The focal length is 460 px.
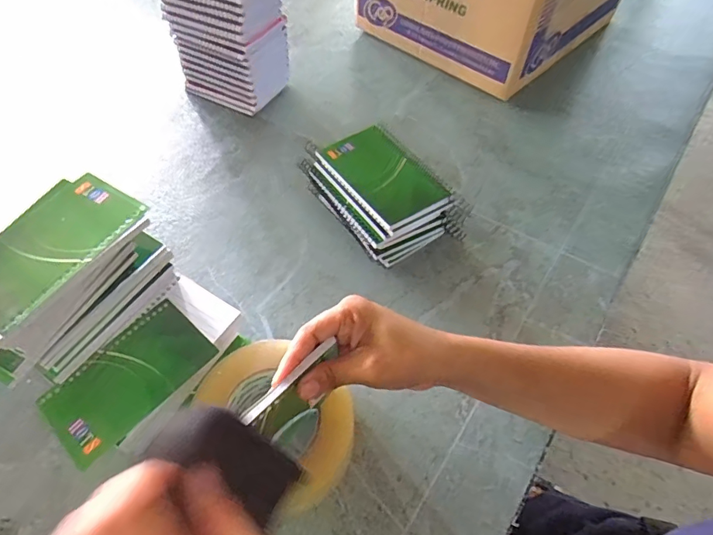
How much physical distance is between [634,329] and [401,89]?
1400 mm

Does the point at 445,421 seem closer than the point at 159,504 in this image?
No

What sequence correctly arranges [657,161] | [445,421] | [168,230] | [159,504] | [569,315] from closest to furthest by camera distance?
1. [159,504]
2. [445,421]
3. [569,315]
4. [168,230]
5. [657,161]

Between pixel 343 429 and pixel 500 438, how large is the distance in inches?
5.25

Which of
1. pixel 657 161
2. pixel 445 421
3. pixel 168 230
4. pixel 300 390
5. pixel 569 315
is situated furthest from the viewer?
pixel 657 161

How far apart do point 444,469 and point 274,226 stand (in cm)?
30.2

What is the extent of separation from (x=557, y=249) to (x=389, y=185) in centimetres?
20.1

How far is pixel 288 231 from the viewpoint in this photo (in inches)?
20.45

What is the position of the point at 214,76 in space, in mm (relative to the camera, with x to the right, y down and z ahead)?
(-197, -262, 626)

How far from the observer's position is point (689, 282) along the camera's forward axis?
162.1 cm

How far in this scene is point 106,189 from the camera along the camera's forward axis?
0.36m

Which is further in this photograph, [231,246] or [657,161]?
[657,161]

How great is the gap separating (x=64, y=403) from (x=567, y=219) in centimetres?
53.2

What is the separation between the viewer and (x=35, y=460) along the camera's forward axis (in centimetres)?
38.0

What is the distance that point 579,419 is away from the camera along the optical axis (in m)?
0.35

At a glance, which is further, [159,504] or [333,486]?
[333,486]

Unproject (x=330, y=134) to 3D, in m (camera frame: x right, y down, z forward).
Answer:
(-0.037, -0.179, 0.626)

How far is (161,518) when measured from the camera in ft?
0.58

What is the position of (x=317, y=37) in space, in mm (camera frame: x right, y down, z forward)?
(-68, -389, 782)

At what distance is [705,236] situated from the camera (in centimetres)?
171.7

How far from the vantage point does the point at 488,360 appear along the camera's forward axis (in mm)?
327

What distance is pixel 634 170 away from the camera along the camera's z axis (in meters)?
0.60

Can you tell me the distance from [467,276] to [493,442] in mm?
166
